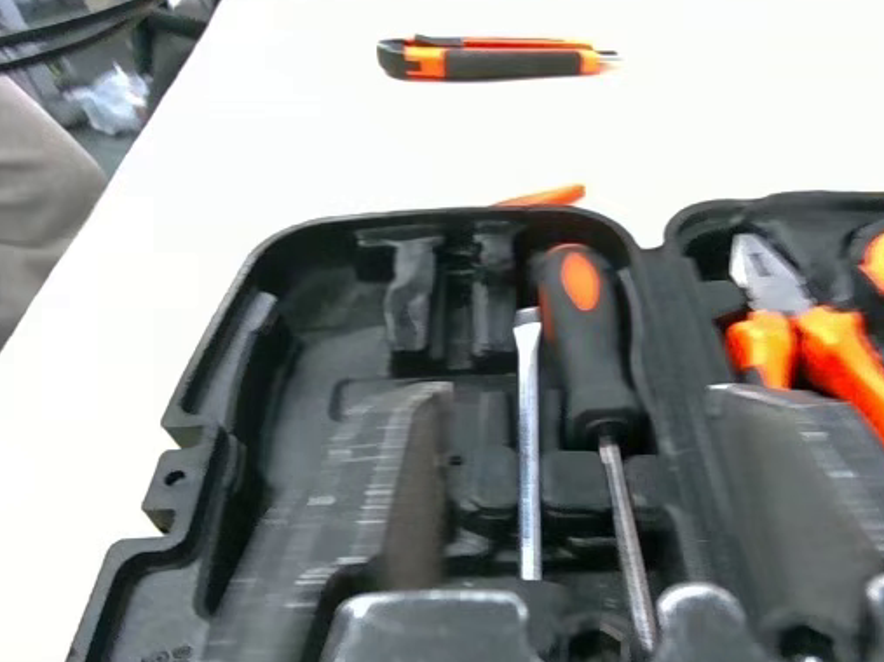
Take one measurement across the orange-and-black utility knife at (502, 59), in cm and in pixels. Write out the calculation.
True span ≈ 14.2 cm
Opposite edges: (378, 56), (607, 62)
Span in pixels = √((607 − 378)² + (62 − 56)²) = 229 px
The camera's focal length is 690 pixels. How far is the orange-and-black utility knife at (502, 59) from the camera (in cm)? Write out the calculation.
Distance = focal length × true span / span in pixels = 690 × 14.2 / 229 = 42.8 cm
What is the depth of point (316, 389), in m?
0.22
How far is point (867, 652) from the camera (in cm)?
6.3
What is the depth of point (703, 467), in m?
0.17
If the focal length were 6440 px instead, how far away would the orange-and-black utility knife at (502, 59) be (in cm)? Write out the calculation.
Distance = focal length × true span / span in pixels = 6440 × 14.2 / 229 = 399.3 cm
